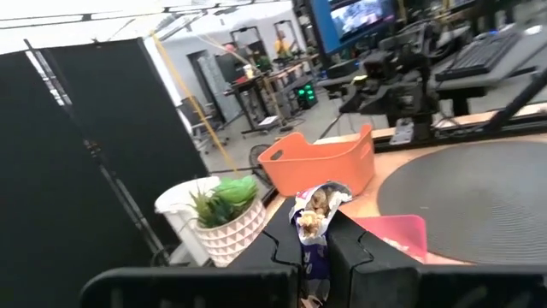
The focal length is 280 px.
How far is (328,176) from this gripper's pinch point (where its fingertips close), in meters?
0.525

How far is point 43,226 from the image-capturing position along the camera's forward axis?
5.541ft

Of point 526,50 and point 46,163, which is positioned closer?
point 526,50

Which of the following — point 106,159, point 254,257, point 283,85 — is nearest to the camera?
point 254,257

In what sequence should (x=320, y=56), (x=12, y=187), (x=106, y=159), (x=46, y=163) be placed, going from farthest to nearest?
(x=106, y=159), (x=46, y=163), (x=12, y=187), (x=320, y=56)

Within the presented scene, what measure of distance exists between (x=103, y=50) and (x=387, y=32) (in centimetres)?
205.3

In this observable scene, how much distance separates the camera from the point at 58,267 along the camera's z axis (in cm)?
173.0

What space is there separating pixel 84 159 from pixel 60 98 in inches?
16.90

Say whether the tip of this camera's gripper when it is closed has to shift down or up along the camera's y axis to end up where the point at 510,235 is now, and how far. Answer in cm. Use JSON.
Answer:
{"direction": "down", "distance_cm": 9.6}

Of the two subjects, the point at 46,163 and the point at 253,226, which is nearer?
the point at 253,226

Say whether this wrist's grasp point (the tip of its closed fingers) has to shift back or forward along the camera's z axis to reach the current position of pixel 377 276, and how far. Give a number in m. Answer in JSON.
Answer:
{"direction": "back", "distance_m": 0.060}

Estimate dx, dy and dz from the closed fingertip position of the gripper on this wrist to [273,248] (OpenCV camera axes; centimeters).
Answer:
(-1.1, 0.3, -4.4)

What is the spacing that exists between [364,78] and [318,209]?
1.851 ft

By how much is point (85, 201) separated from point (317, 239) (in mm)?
2282

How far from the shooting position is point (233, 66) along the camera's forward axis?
474.5cm

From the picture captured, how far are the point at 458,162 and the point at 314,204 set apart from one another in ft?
2.127

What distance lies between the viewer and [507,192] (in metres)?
0.476

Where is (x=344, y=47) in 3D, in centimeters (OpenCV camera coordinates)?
(33.4, -53.5, 135.1)

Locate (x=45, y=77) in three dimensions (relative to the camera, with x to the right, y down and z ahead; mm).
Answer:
(-1486, -512, 1767)

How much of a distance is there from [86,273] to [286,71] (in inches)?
172.93

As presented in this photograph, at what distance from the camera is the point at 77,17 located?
10.682 feet

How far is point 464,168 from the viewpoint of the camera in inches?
22.82

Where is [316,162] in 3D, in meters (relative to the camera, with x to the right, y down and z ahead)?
(0.090, 0.012, 0.609)

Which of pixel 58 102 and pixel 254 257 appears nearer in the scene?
pixel 254 257

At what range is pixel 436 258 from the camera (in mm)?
411

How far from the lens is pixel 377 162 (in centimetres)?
75.2

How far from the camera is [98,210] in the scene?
197.5 centimetres
